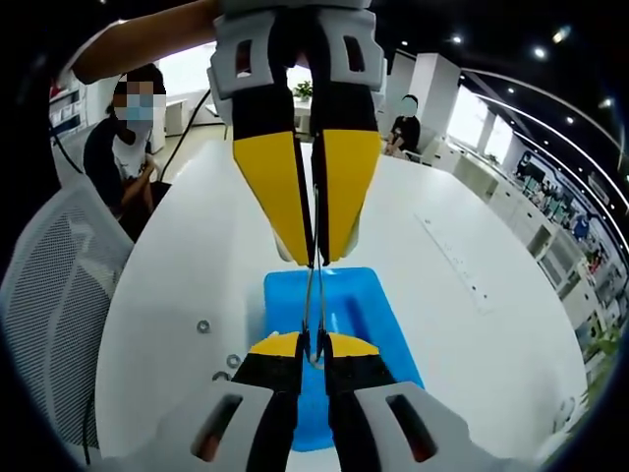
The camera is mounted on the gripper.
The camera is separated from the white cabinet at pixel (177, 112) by 2646 millimetres.
